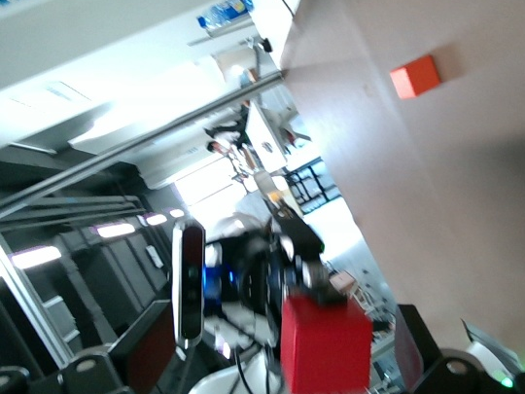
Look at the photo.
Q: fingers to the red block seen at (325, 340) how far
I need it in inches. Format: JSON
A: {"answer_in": 3.5}
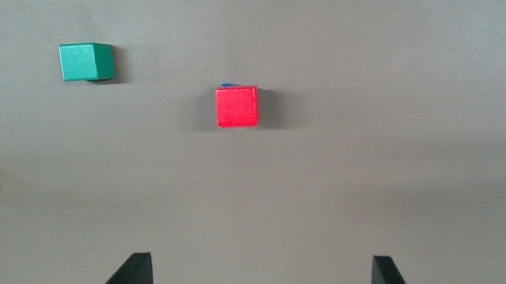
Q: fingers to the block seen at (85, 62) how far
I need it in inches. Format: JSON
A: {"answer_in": 17.7}
